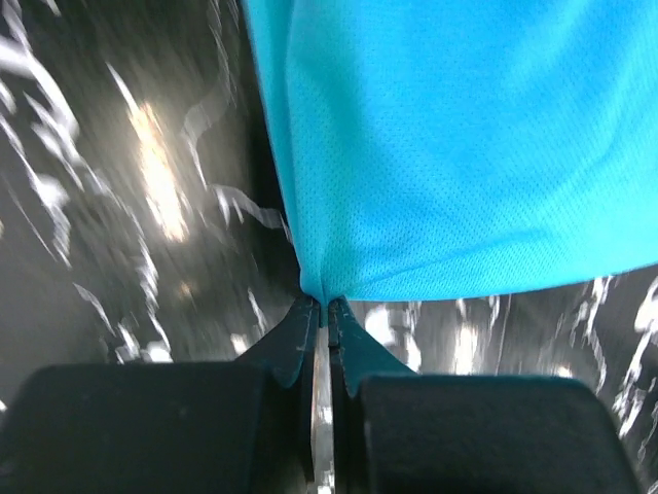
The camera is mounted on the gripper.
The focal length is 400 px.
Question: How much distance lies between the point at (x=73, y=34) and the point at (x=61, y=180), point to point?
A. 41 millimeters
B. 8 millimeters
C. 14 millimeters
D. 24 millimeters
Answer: A

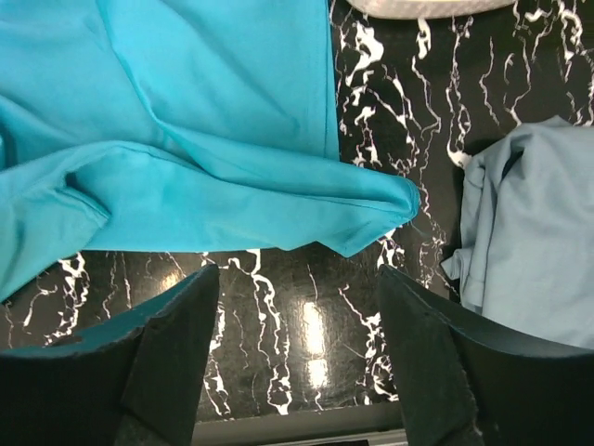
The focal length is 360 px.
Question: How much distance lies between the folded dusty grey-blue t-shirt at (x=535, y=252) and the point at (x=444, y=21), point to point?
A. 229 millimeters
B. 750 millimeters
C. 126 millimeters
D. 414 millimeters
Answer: A

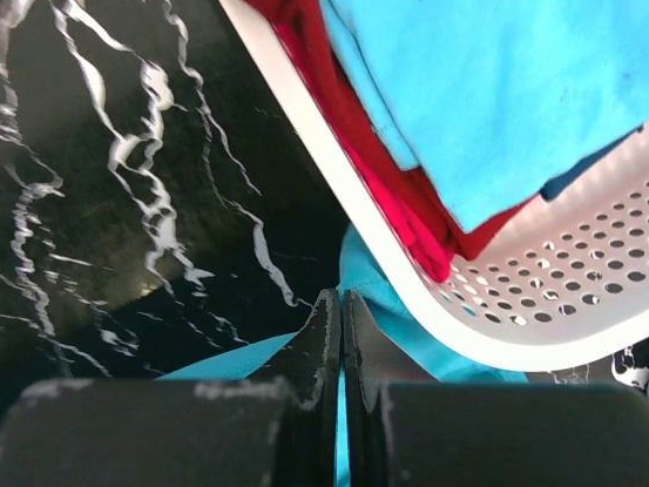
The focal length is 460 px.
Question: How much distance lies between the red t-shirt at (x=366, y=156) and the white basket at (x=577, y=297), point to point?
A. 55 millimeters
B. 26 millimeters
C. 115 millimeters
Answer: C

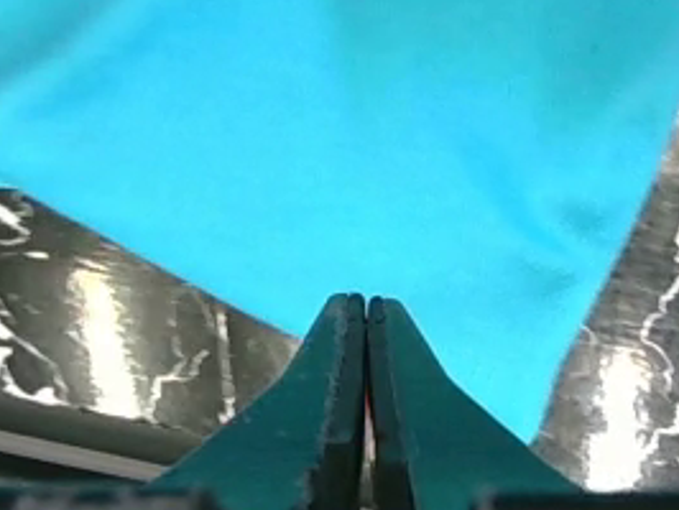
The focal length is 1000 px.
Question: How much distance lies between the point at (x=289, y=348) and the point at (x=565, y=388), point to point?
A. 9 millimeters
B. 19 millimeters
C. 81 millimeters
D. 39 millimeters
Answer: C

